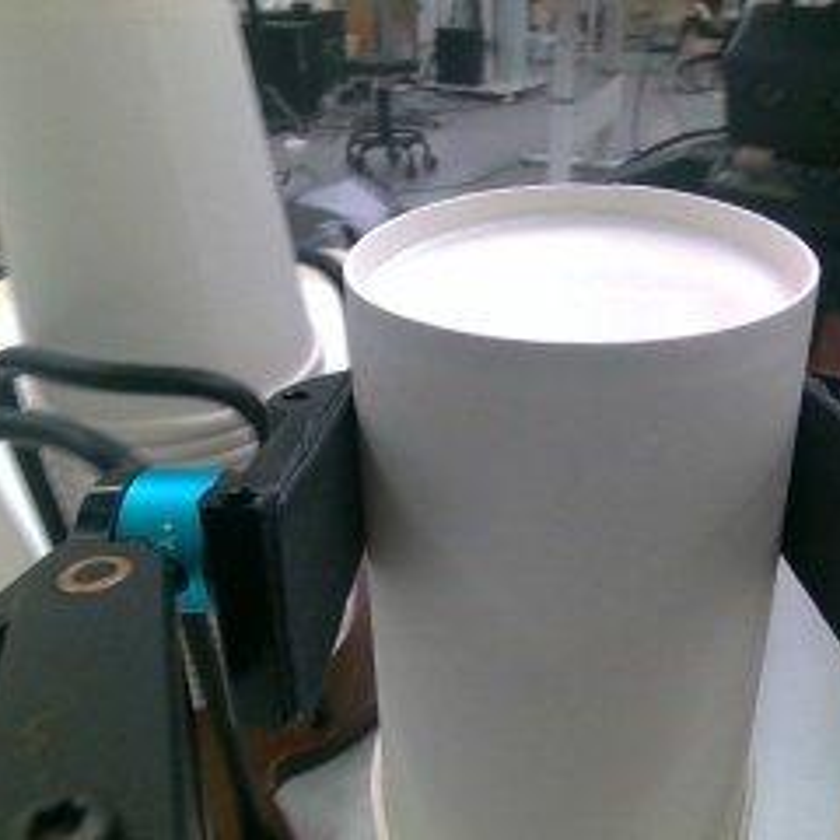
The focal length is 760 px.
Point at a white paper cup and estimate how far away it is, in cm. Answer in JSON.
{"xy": [575, 435], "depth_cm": 7.2}
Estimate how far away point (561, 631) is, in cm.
8.1
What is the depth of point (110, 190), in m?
0.153
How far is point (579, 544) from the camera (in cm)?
7.7
